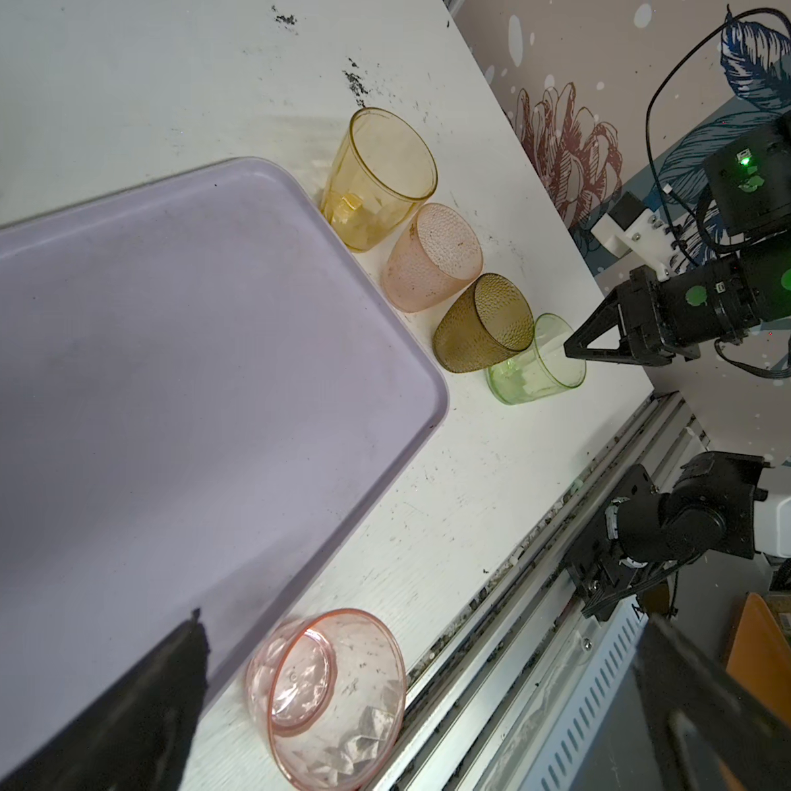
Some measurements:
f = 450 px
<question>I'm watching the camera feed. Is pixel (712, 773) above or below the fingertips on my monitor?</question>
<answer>below</answer>
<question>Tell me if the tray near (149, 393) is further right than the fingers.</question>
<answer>no</answer>
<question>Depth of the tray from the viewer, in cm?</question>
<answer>28.3 centimetres</answer>
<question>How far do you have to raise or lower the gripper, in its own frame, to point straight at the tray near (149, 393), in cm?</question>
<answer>down by 4.4 centimetres</answer>
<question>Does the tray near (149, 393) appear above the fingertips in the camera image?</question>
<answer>yes</answer>
